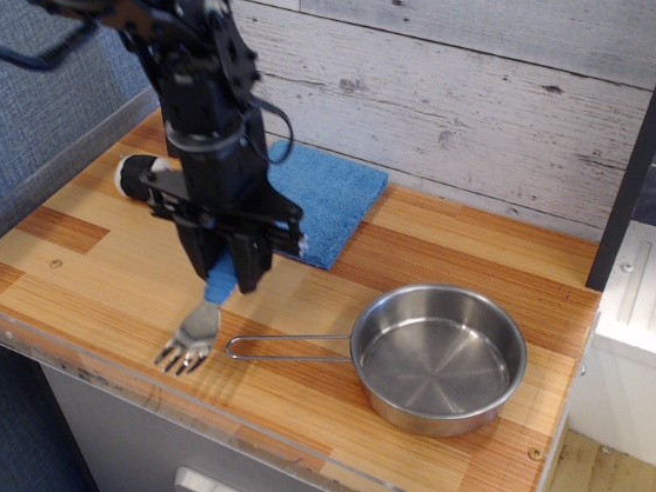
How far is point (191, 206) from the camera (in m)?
0.414
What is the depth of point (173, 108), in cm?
35.4
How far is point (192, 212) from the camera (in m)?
0.416
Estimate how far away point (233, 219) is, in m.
0.415
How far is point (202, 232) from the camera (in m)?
0.426
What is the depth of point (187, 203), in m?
0.416
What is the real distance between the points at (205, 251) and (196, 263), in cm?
0.9
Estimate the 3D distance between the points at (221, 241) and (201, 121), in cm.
10.8
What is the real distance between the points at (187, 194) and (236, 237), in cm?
3.7
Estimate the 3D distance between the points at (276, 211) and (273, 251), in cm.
5.0
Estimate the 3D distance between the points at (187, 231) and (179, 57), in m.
0.103
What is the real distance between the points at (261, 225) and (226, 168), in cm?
4.2
